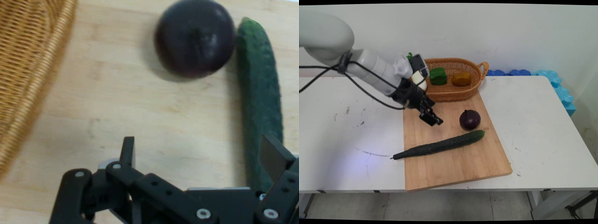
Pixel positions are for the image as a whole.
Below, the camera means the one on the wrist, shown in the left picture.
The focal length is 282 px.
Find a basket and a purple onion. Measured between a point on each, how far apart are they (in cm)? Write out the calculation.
Basket: pixel (28, 70), depth ≈ 31.4 cm
Purple onion: pixel (195, 37), depth ≈ 27.3 cm
Offset in the image plane ≈ 18.0 cm
Depth offset = 31.4 − 27.3 = 4.1 cm
Straight-line distance = √(offset in the image plane² + depth offset²) = √(18.0² + 4.1²) = 18.5 cm
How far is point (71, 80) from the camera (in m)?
0.32
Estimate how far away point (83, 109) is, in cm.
31.0
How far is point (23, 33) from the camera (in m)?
0.33
